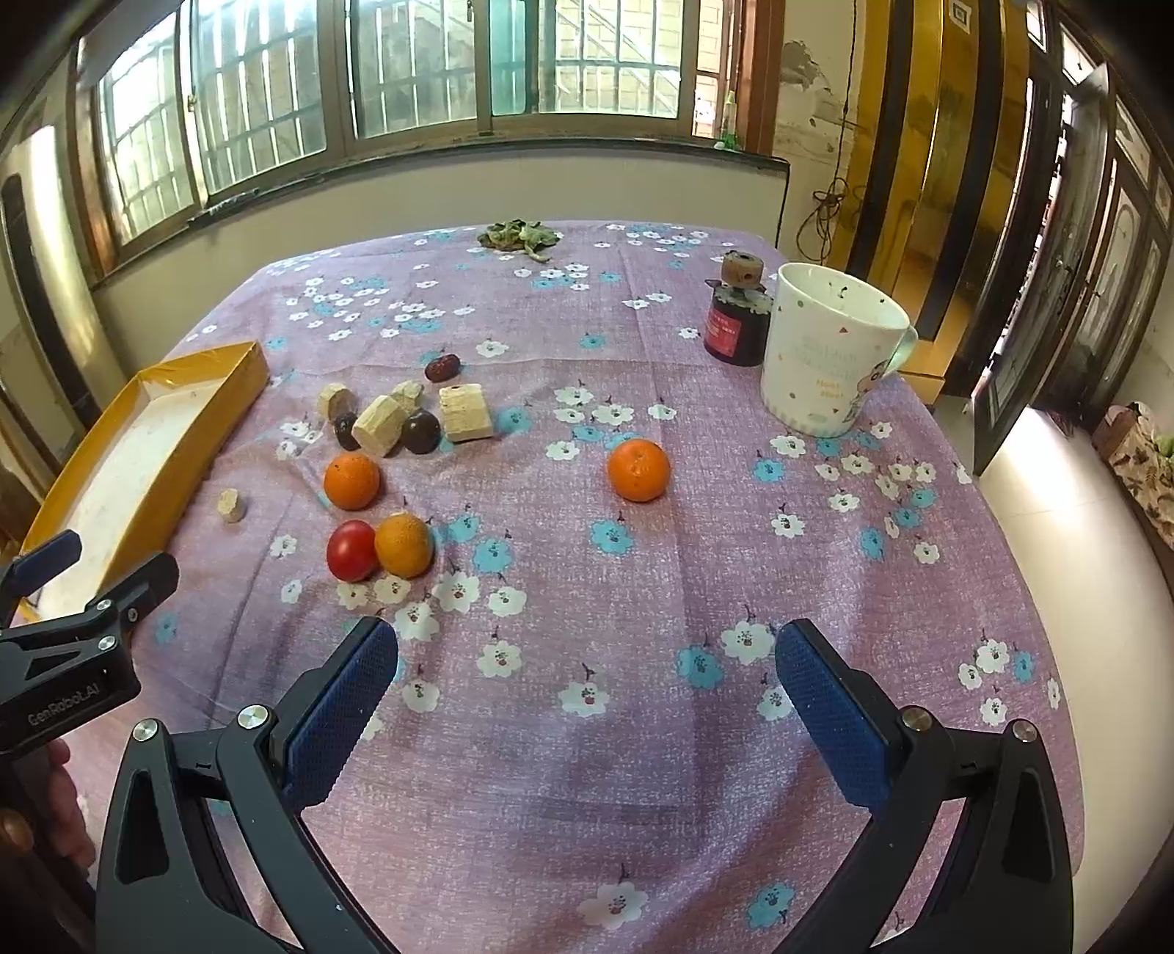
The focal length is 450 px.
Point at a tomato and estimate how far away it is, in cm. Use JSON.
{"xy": [352, 561], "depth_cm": 20.5}
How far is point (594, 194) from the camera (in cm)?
110.1
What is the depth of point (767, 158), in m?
0.99
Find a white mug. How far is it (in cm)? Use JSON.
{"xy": [837, 336], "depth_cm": 23.2}
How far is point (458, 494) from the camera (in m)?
0.26
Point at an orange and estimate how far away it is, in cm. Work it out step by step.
Position in the image: (637, 465)
Edges: (607, 467), (670, 473)
Apparent span = √((670 − 607)² + (473 − 467)²) = 63 px
Actual span ≈ 3.5 cm
Distance from the camera = focal length × actual span ÷ apparent span = 450 × 3.5 ÷ 63 = 25.0 cm
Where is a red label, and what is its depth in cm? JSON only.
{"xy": [723, 329], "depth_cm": 34.1}
